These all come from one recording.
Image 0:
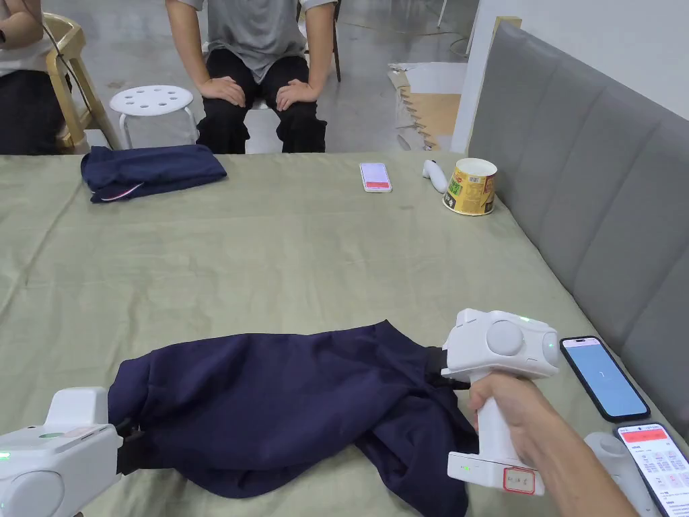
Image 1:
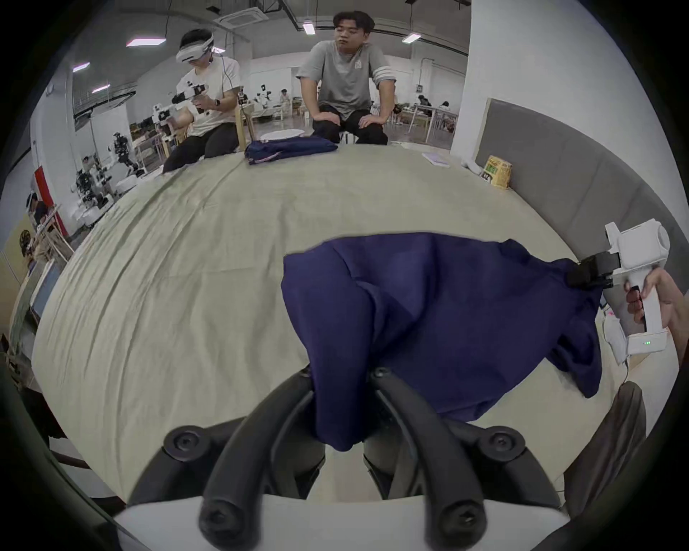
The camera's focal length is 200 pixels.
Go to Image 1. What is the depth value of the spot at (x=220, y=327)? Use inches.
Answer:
8.6
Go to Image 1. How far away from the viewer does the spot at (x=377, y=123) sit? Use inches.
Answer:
35.2
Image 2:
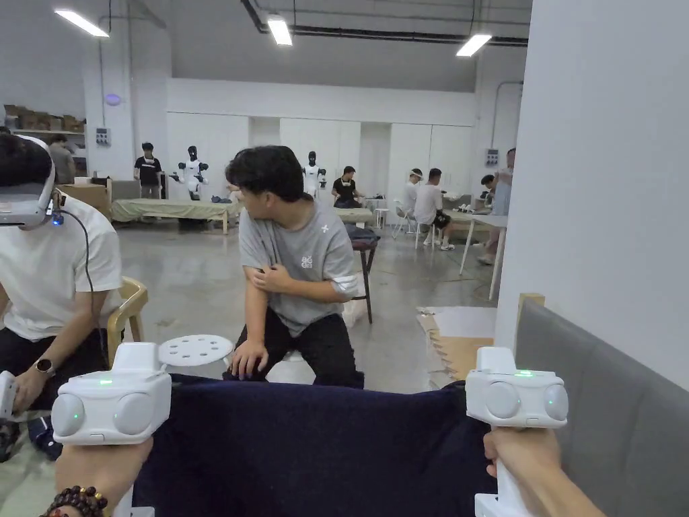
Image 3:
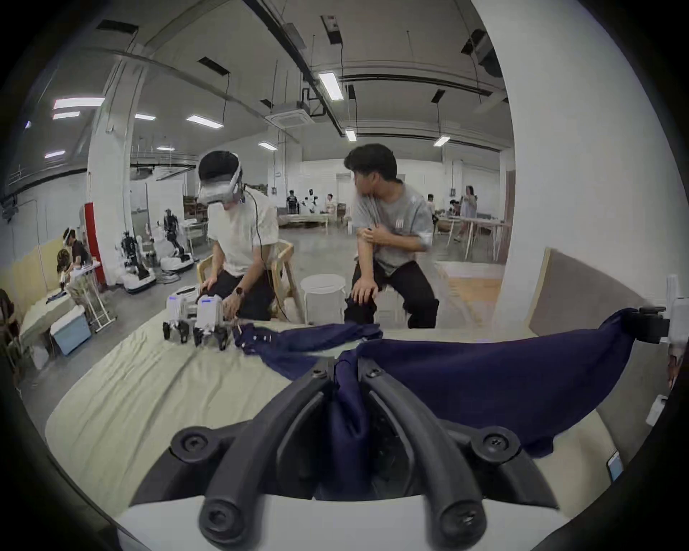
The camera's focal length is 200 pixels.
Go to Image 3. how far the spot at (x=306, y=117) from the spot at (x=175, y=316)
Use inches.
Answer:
212.7
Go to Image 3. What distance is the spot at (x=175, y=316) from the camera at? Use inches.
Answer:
26.0
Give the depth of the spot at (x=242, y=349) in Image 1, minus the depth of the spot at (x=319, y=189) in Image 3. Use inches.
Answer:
-282.5
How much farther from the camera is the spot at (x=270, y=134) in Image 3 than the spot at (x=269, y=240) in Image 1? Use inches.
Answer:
250.4
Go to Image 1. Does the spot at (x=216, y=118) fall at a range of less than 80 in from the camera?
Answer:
yes
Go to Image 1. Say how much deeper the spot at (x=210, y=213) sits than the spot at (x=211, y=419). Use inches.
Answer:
9.3
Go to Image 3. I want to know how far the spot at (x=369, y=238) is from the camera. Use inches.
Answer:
39.7
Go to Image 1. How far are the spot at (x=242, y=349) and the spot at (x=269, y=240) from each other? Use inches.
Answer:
7.3
